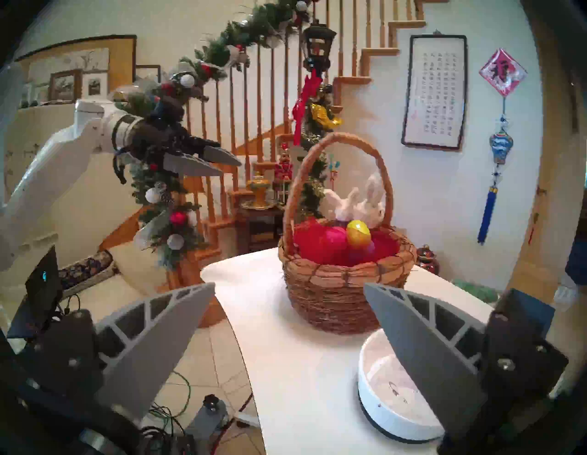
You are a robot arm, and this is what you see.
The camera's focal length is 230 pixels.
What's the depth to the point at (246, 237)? 132 centimeters
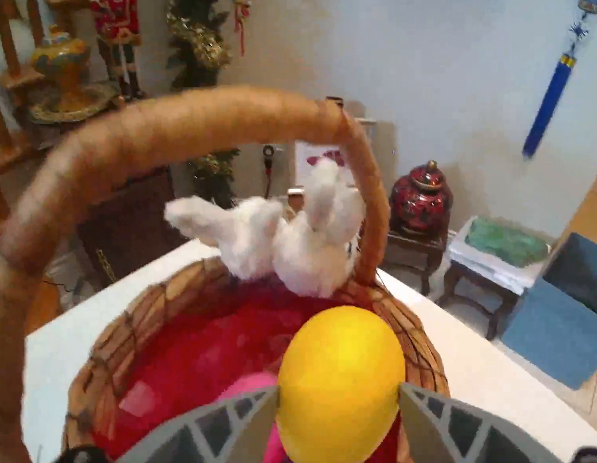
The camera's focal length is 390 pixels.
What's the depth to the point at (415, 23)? 121 centimeters
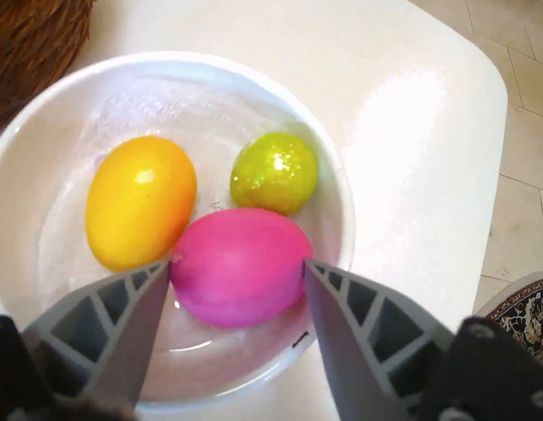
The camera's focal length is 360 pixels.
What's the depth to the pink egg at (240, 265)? 12 centimeters
